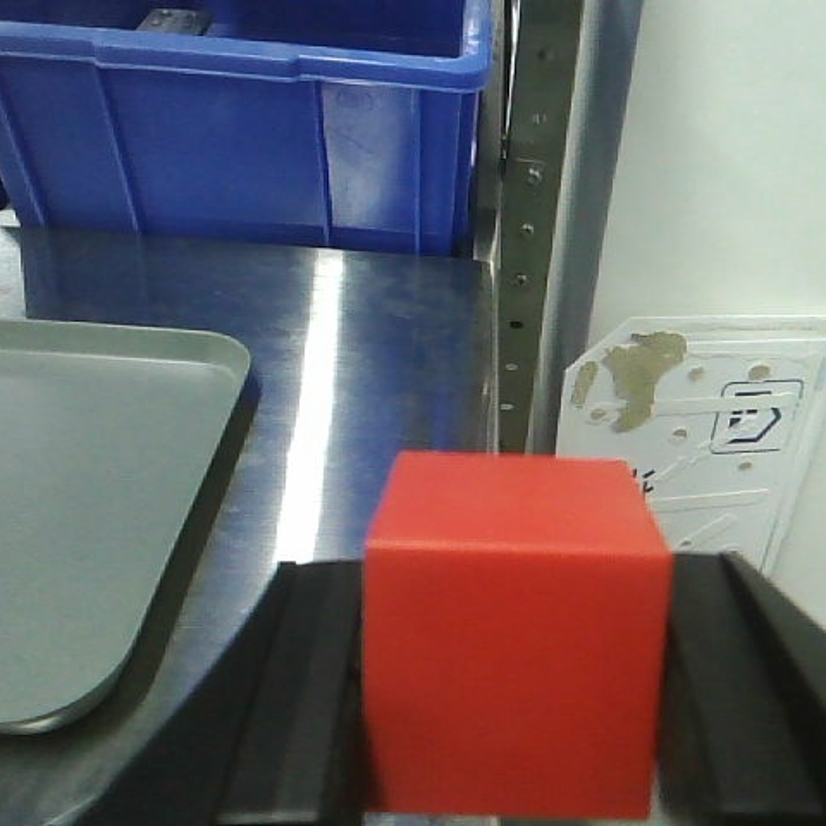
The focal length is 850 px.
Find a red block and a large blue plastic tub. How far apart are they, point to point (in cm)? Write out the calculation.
Red block: at (518, 568), depth ≈ 9.0 cm
Large blue plastic tub: at (312, 121), depth ≈ 53.6 cm
Difference in the image plane ≈ 22.4 cm
Depth difference = 53.6 − 9.0 = 44.6 cm
Total distance = √(difference in the image plane² + depth difference²) = √(22.4² + 44.6²) = 49.9 cm
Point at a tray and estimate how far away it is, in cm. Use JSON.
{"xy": [90, 425], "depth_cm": 41.2}
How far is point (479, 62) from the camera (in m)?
0.515
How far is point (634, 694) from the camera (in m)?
0.095
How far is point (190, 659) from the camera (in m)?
0.317
